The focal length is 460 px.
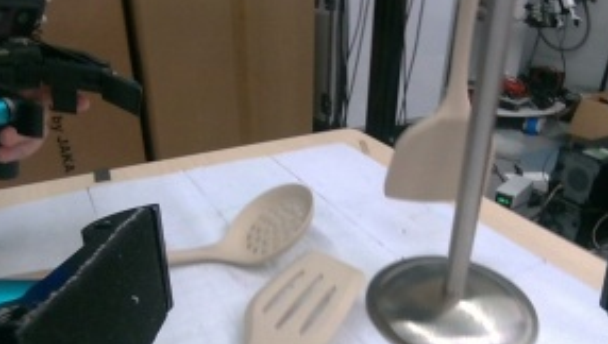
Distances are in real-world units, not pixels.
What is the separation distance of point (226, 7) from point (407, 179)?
65.60 inches

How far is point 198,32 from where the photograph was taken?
1.872m

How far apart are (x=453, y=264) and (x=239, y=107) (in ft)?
5.804

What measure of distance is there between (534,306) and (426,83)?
2.301 meters

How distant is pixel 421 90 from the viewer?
2.560 metres

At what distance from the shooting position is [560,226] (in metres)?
1.630

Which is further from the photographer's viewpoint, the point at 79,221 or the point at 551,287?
the point at 79,221

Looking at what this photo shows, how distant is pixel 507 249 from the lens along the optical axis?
1.571ft

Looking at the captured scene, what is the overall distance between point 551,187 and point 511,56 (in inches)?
60.74

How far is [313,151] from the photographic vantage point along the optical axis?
2.386 ft

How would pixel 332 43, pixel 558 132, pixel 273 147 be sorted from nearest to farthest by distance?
pixel 273 147
pixel 332 43
pixel 558 132

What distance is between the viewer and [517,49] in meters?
2.943

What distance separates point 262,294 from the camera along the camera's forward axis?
1.222ft

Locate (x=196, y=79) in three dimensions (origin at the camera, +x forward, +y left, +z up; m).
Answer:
(1.932, 0.430, 0.371)

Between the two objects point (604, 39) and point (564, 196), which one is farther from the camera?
point (604, 39)

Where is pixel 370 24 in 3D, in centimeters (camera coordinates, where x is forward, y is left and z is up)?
(158.6, -22.9, 49.8)

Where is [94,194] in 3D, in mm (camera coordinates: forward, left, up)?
(595, 261, -29)

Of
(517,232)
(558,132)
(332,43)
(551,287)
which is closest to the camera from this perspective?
(551,287)

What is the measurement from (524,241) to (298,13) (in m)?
1.727

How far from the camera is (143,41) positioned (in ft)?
5.888

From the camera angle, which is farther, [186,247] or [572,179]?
[572,179]

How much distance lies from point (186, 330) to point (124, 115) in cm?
171.7

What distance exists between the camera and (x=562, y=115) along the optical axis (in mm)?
2969
